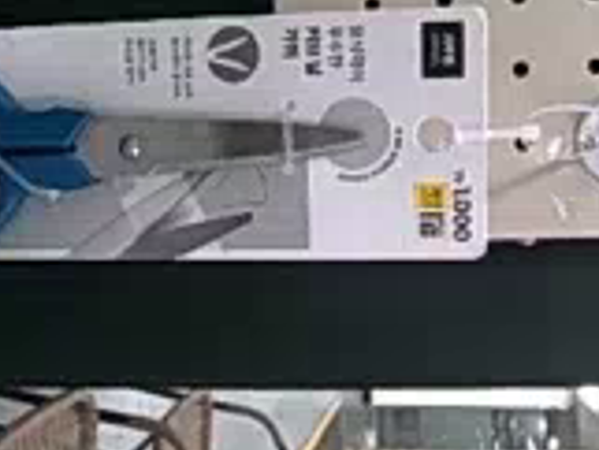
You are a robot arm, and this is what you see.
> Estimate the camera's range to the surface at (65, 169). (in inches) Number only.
9.7
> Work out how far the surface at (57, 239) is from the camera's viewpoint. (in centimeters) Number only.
25.2
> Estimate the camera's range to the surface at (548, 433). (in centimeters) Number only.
388.7
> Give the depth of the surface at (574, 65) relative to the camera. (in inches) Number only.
11.9
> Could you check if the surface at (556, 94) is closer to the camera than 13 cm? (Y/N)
N
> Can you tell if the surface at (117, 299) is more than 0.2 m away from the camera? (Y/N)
Y
